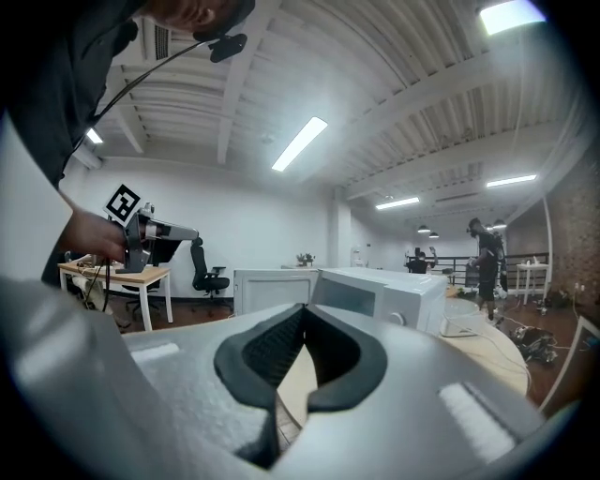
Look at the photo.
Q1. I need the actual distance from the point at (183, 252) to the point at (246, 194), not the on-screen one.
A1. Around 5.4 feet.

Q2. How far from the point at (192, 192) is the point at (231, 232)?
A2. ~3.6 feet

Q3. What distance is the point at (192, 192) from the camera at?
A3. About 7.4 feet from the camera.

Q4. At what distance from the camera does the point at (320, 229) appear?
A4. Approximately 11.6 feet.

